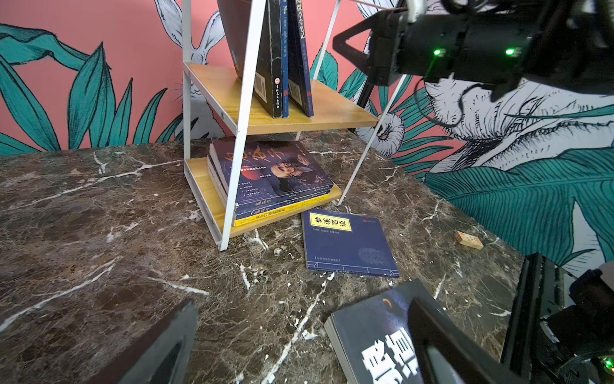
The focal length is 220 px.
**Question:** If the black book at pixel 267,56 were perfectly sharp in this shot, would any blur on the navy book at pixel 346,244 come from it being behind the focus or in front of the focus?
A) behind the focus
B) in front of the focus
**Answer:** A

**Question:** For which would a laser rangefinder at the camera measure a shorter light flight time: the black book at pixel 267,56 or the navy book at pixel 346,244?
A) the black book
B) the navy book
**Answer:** A

